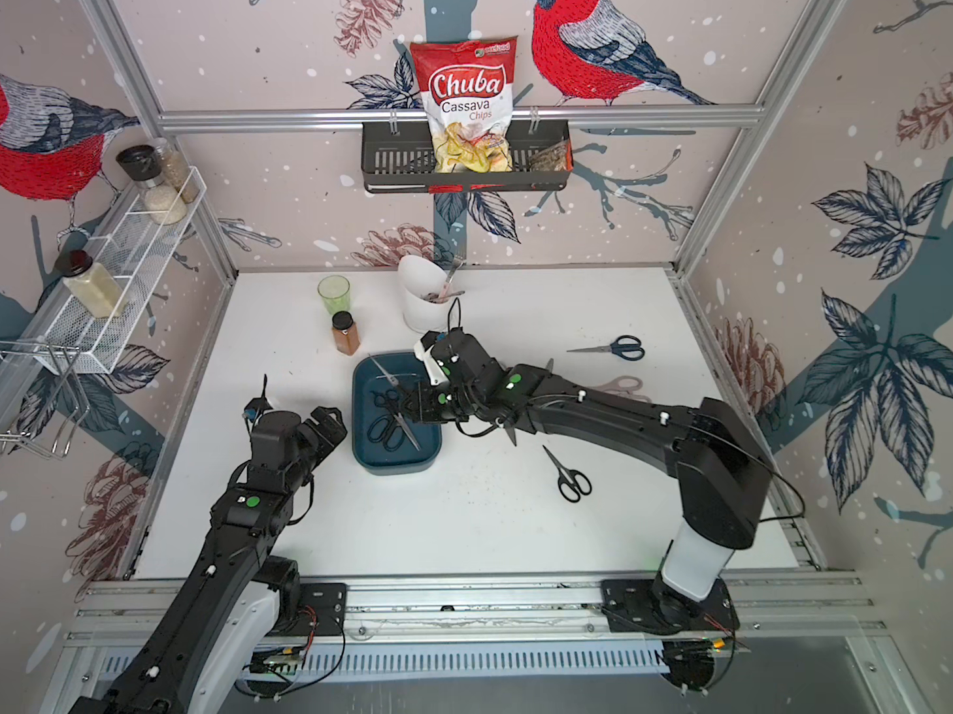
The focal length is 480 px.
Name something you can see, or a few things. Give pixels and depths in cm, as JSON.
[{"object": "green glass cup", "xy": [336, 291], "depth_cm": 110.7}, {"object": "orange spice jar black lid", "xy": [347, 339], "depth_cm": 102.8}, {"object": "fork in holder", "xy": [445, 295], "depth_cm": 105.6}, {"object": "metal wire rack", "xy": [13, 396], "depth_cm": 59.7}, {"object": "pale spice jar lying", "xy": [95, 287], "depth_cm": 67.6}, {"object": "glass jar behind on shelf", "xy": [176, 168], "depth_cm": 86.2}]
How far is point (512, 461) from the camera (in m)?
0.907
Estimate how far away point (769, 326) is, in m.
0.969
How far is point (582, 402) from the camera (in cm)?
55.7
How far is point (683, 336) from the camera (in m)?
1.094
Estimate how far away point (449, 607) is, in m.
0.762
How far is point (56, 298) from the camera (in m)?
0.695
